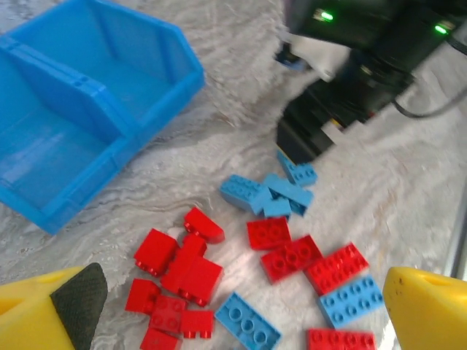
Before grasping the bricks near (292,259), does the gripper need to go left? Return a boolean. False
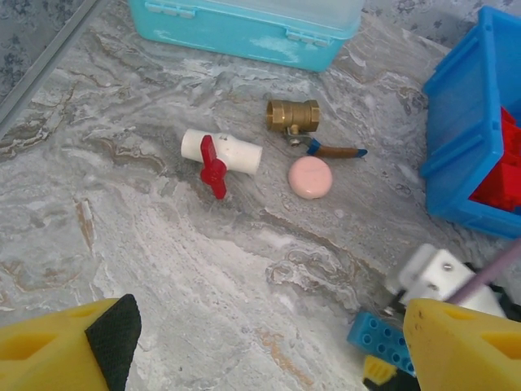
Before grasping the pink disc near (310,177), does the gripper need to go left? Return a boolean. False
